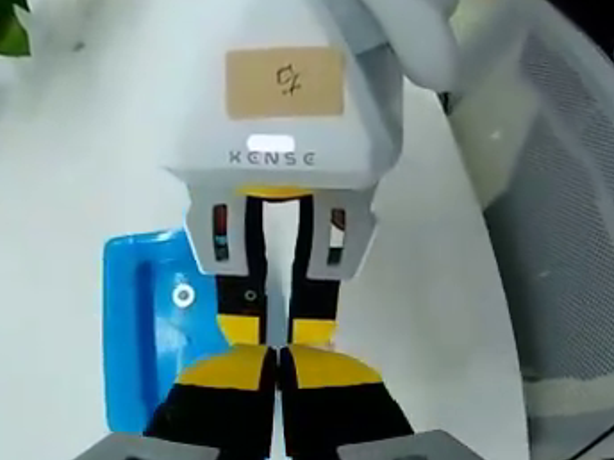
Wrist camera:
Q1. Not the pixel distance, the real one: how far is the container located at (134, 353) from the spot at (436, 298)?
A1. That's roughly 26.8 cm.

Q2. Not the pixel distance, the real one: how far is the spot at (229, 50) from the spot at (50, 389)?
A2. That's roughly 38.0 cm.

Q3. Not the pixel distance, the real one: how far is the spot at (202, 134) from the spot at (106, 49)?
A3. That's roughly 52.2 cm.

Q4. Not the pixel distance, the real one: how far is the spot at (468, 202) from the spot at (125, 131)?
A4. That's roughly 38.6 cm.

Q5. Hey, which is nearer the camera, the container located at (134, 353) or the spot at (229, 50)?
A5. The nearer one is the spot at (229, 50).

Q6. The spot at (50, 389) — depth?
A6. Looks like 29.0 cm.

